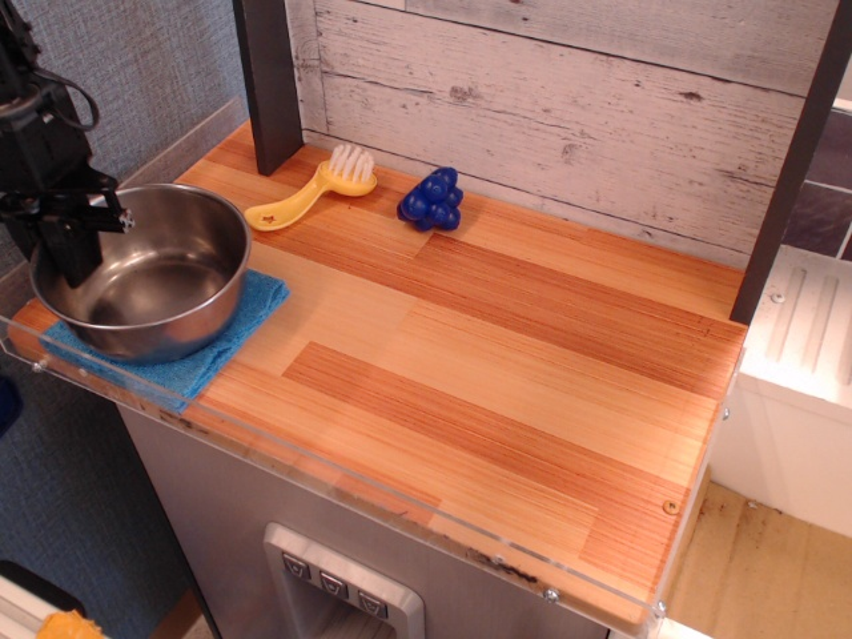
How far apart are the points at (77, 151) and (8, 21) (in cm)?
8.1
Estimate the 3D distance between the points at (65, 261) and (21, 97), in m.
0.093
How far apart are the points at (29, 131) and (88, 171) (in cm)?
3.5
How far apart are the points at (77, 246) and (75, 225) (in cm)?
1.2
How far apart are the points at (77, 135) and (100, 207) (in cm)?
4.4
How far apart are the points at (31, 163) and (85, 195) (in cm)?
3.6
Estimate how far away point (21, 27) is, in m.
0.407
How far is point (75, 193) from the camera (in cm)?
44.2
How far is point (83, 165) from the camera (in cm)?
44.3
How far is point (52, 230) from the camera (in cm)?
44.0
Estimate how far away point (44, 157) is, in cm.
42.6
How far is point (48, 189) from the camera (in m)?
0.426
